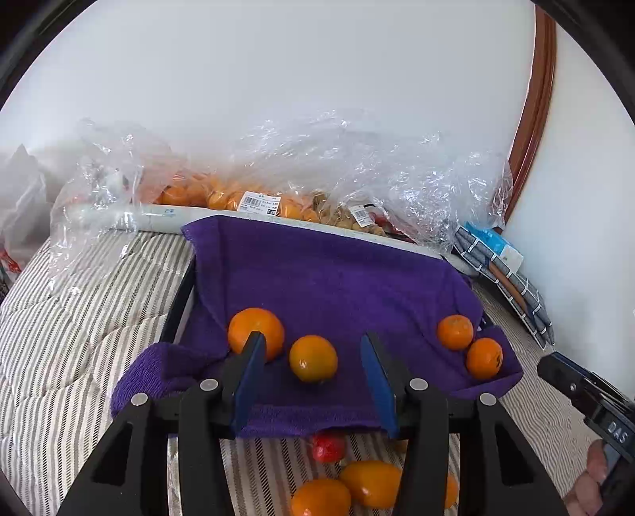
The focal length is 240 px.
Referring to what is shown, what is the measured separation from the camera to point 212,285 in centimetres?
19.9

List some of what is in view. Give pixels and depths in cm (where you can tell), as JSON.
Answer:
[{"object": "striped bedding", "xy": [79, 337]}, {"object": "purple towel", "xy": [337, 278], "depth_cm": 27.2}, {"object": "orange", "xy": [313, 358], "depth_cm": 15.2}, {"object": "red fruit", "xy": [328, 446], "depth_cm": 11.6}]

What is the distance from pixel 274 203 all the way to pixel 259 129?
137mm

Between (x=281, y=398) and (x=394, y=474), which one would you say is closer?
(x=394, y=474)

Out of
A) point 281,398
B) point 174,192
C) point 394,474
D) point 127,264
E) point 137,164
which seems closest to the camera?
point 394,474

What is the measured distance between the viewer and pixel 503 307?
13.91 inches

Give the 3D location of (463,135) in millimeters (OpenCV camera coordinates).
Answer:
(339, -315, 408)

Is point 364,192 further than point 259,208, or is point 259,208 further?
point 364,192

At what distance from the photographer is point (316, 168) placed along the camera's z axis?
0.373m

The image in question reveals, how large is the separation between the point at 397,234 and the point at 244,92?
346 millimetres

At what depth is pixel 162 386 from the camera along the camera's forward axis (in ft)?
0.320

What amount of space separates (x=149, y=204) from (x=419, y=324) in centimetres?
34.2

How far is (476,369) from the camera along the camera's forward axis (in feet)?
0.609

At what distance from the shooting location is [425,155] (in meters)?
0.333

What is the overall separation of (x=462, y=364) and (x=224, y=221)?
0.963 ft

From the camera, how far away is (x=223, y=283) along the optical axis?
0.691 ft

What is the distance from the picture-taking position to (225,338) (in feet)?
0.553

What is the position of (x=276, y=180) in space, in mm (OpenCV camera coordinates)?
(-57, -147, 355)
